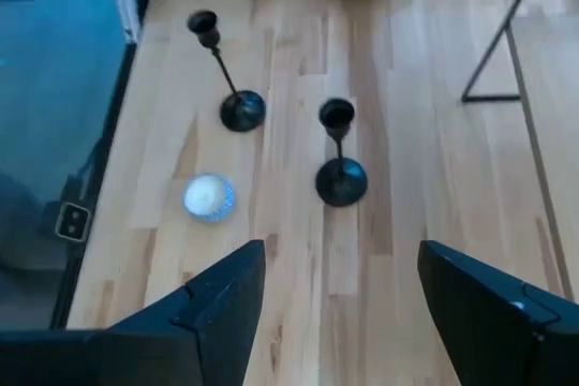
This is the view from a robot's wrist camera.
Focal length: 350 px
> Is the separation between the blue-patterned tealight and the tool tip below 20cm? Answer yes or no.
No.
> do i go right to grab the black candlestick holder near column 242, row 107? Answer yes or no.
No.
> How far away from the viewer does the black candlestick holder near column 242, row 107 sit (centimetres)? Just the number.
49.4
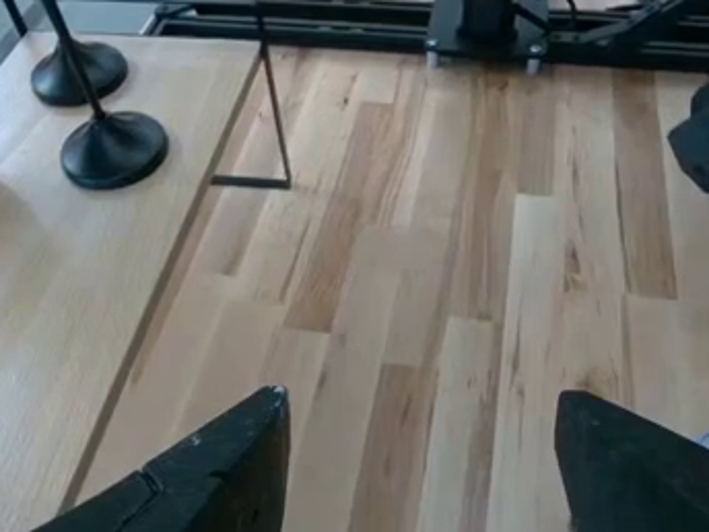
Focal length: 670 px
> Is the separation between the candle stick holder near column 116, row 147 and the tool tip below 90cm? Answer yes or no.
Yes.
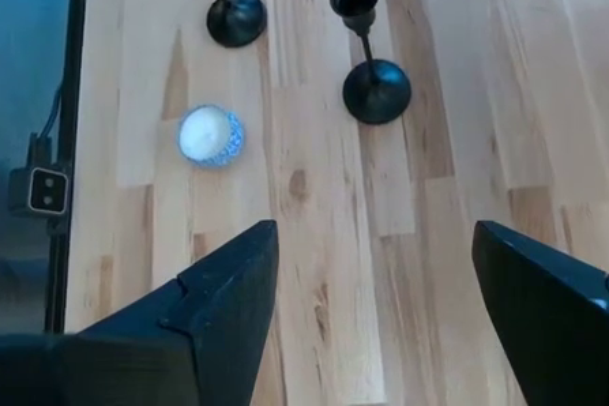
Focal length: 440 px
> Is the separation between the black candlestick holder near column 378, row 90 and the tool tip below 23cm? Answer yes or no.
No.
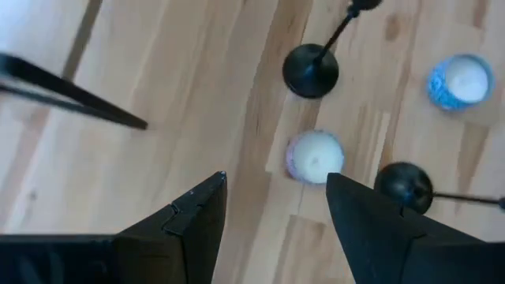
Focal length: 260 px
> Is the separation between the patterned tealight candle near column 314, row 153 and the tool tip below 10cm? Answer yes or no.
No.
